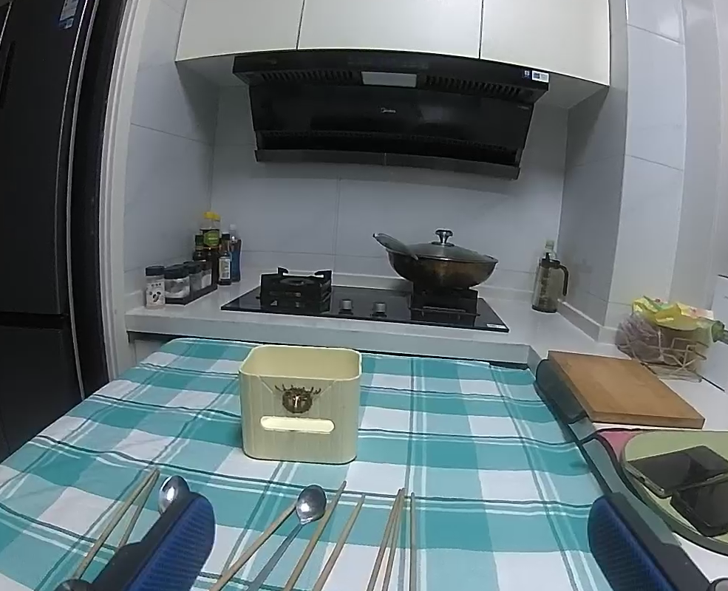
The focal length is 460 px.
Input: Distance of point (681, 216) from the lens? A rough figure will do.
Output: 98 cm
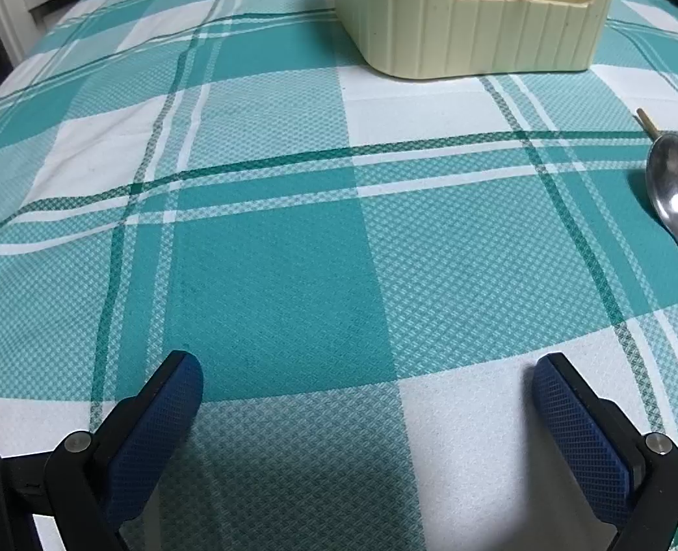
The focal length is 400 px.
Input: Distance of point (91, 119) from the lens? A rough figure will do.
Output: 19 cm
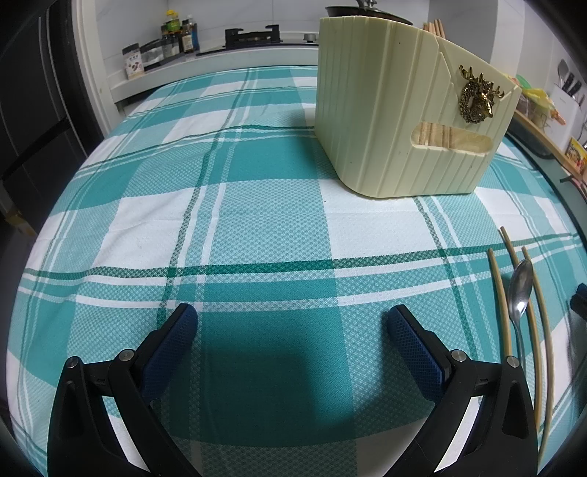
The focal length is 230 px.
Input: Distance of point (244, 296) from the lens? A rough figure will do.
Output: 12 cm
